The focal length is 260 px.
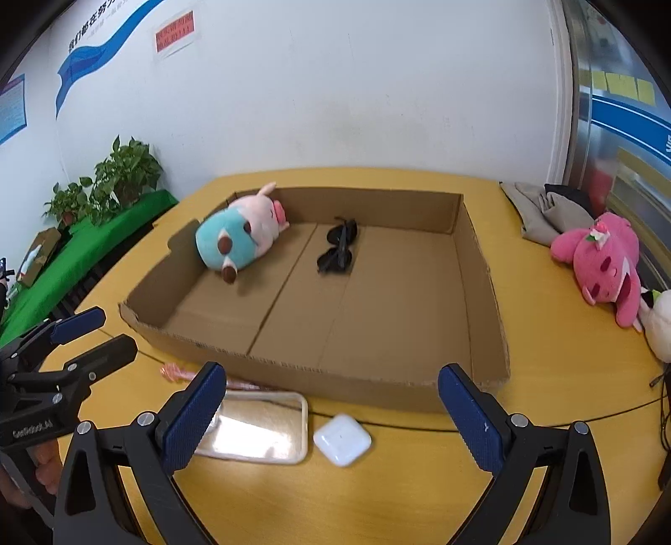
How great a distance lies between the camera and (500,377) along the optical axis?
0.567ft

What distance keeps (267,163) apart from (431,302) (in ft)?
2.689

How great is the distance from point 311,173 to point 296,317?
63.9 cm

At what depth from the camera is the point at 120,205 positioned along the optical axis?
2.965 feet

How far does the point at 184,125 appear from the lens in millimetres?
785

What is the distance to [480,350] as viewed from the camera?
0.236 metres

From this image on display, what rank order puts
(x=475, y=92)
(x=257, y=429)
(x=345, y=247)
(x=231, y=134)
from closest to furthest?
(x=257, y=429) → (x=345, y=247) → (x=475, y=92) → (x=231, y=134)

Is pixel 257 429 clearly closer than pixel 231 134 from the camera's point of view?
Yes

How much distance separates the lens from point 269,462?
0.665 feet

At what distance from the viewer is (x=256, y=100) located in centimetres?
69.4

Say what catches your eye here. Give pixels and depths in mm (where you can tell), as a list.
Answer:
- pink plush toy [599,263]
- clear phone case [256,427]
- white earbud case [342,438]: 202 mm

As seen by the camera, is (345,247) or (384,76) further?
(384,76)

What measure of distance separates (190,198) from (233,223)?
2.071ft

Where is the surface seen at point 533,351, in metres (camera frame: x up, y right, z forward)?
(-0.083, 0.263, 0.254)

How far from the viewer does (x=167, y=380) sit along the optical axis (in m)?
0.273

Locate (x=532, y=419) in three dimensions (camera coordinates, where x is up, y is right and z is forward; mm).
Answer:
(-145, 222, 193)

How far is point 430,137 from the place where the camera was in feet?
2.206

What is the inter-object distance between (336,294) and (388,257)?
0.376 ft
